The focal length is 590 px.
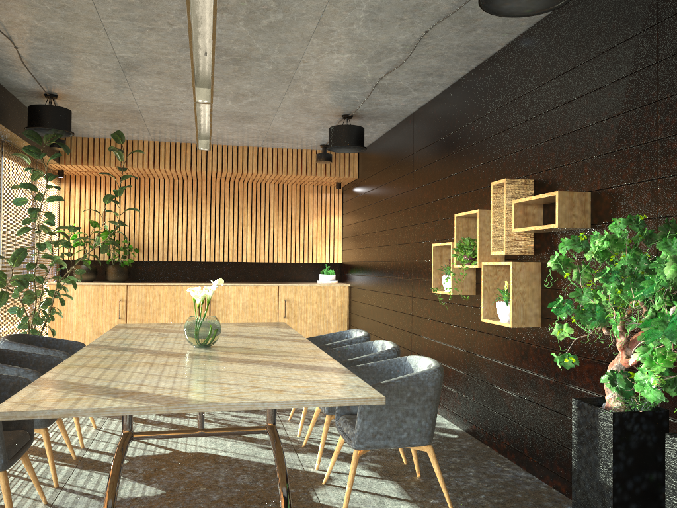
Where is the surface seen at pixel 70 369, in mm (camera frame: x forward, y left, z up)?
(3623, 1657, -713)

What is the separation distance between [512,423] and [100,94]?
552 centimetres

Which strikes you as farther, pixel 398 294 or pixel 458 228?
pixel 398 294

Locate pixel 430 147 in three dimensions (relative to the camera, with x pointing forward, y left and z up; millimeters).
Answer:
(6659, -1048, 1205)

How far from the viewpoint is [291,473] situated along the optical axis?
14.7 feet

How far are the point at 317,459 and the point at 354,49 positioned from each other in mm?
3467

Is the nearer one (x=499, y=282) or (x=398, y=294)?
(x=499, y=282)

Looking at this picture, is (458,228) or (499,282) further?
(458,228)

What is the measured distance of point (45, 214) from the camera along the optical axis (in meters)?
7.28

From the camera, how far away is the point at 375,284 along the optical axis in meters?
8.75

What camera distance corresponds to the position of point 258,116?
7545 millimetres

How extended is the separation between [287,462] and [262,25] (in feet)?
11.5

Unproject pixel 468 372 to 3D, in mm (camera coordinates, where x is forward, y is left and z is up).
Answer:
(5616, -1244, -1137)

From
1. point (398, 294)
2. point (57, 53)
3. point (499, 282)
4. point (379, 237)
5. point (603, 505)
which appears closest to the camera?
point (603, 505)

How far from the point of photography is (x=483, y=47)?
5.08m

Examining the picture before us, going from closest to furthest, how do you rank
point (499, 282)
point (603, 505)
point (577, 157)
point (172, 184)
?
point (603, 505) < point (577, 157) < point (499, 282) < point (172, 184)

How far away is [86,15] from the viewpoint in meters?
4.52

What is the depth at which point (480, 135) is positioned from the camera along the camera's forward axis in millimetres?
5438

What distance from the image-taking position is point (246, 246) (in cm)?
1071

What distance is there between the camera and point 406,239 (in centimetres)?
742

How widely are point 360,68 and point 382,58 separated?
33 centimetres

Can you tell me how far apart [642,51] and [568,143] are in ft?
2.67

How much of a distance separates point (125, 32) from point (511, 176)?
3.42m
